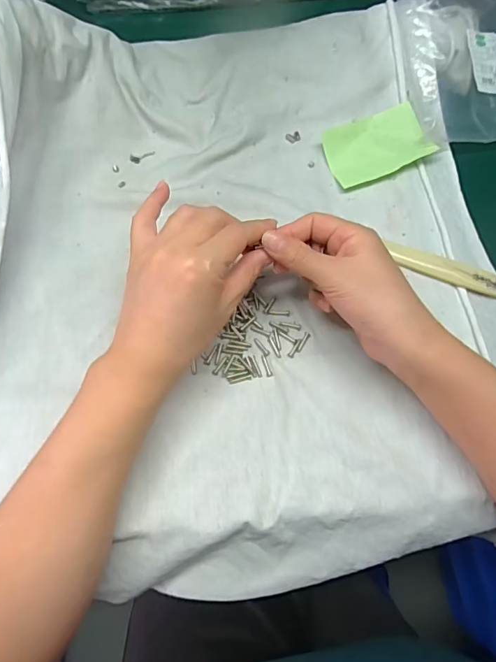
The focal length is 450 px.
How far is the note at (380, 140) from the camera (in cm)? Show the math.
Opposite edges: (327, 164), (422, 128)
Actual span ≈ 9.4 cm
Span in the image = sqrt((422 - 327)^2 + (164 - 128)^2) = 102 px
Distance from the camera = focal length * actual span / span in the image = 450 * 9.4 / 102 = 41.5 cm
